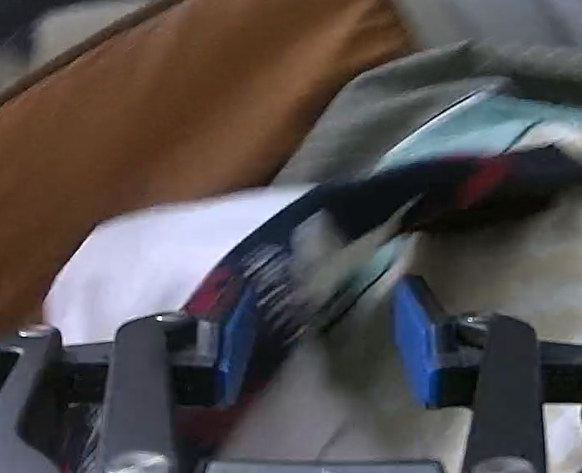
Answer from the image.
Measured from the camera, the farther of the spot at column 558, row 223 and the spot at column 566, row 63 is the spot at column 566, row 63.
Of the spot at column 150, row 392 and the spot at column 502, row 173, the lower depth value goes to the spot at column 150, row 392.
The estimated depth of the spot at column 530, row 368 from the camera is 7.8 cm.
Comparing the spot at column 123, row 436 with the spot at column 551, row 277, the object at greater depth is the spot at column 551, row 277.
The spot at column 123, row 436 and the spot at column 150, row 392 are 0.9 cm apart.
